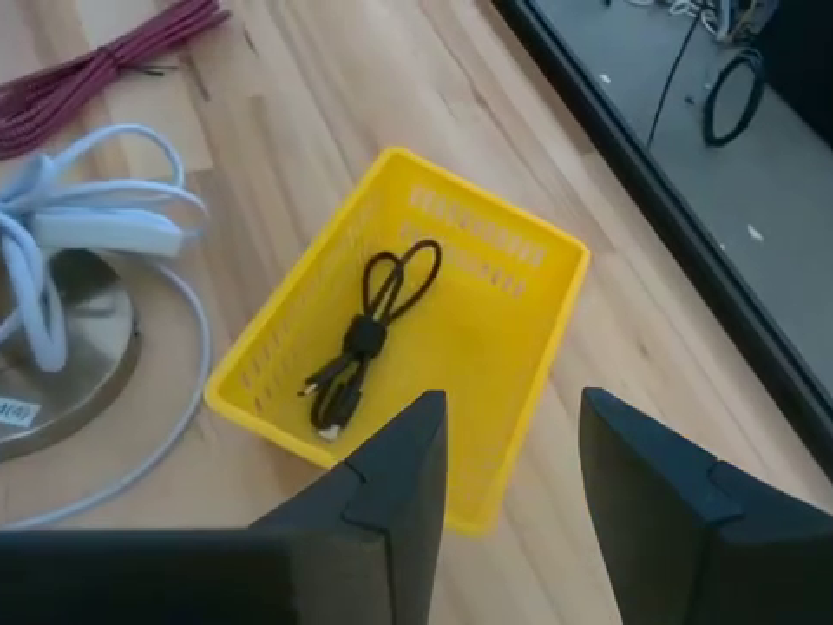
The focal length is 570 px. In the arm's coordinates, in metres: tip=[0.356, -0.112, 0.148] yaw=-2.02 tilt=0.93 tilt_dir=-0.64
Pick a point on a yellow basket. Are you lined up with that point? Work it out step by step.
Yellow basket: pixel (472, 344)
Spot straight below the gripper: (398, 544)
Error right in the image ~ 0.033 m
Error up in the image ~ 0.100 m
Image right, in the arm's axes = (cos(yaw), sin(yaw)) = (cos(-2.02), sin(-2.02)) = (-0.434, -0.901)
Image up, in the arm's axes = (-sin(yaw), cos(yaw)) = (0.901, -0.434)
Move = error right * image right + error up * image up = 0.033 * (-0.434, -0.901) + 0.100 * (0.901, -0.434) = (0.076, -0.073) m
Target = tip + move = (0.356, -0.112) + (0.076, -0.073) = (0.432, -0.185) m
Distance to move = sqrt(0.076**2 + (-0.073)**2) = 0.105 m
Lined up (within 0.02 m)? 0.105 >= 0.02, so no
